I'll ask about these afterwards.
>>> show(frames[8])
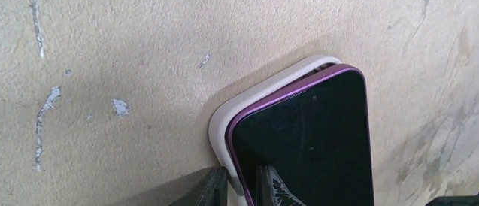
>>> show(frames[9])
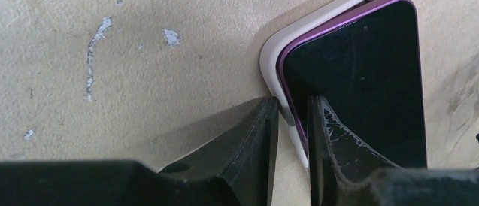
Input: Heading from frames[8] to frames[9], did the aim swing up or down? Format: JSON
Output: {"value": "down"}
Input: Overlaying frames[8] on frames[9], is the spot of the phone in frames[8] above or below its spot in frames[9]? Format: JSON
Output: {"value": "below"}
